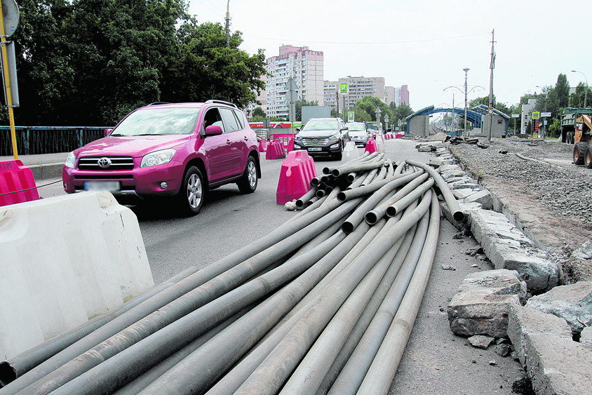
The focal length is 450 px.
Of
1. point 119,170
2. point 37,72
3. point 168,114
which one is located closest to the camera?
point 119,170

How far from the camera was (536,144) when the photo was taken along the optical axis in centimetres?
3473

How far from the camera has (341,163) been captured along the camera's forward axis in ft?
53.4

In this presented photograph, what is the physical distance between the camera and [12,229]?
2.70 m

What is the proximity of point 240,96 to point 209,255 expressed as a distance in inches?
1306

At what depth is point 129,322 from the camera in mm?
2660

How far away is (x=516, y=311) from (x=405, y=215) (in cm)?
243

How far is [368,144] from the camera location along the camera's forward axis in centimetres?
1798

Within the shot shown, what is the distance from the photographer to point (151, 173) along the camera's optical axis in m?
6.47

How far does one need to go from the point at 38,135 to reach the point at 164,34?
15918 mm

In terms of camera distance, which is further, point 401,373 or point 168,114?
point 168,114

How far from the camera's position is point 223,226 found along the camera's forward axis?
655 centimetres

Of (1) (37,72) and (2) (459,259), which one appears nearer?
(2) (459,259)

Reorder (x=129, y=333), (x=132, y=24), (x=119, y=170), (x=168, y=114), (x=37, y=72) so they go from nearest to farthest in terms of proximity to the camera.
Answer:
1. (x=129, y=333)
2. (x=119, y=170)
3. (x=168, y=114)
4. (x=37, y=72)
5. (x=132, y=24)

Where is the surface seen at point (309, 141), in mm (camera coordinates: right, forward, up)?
(518, 17119, 2127)

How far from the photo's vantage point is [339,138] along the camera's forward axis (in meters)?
17.3

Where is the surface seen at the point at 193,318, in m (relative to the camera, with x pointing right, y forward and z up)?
(-0.58, 2.56, -0.69)

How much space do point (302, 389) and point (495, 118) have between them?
71.7 metres

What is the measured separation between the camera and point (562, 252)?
4.40m

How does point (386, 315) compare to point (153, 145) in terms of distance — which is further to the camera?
point (153, 145)

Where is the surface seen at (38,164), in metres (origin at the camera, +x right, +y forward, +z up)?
(-7.22, 12.65, 0.92)

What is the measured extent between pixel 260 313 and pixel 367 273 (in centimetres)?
119

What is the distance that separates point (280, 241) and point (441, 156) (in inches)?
619
